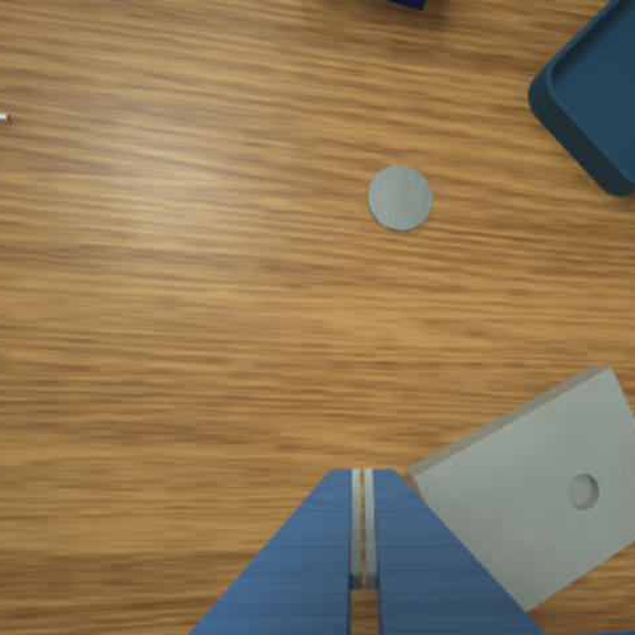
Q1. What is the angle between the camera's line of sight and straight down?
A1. 6°

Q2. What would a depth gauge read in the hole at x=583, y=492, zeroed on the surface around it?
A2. 4 mm

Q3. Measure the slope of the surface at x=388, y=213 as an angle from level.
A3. 0°

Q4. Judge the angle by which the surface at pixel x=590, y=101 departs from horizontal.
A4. 0°

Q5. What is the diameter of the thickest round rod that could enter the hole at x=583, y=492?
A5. 13 mm

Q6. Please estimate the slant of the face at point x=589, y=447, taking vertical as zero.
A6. 90°

